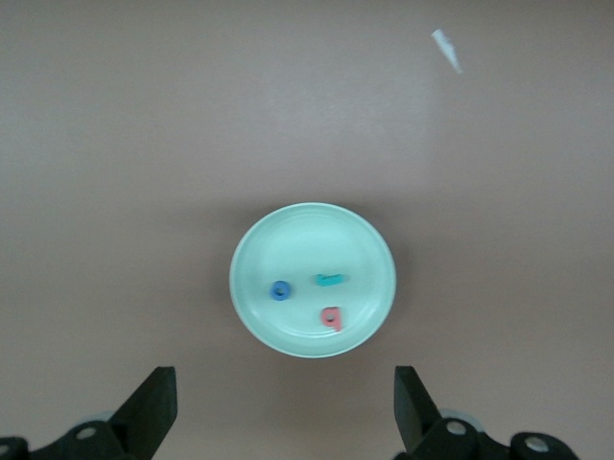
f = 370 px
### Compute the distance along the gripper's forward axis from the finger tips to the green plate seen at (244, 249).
The green plate seen at (244, 249) is 0.284 meters ahead.

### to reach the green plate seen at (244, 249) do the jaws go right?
No.

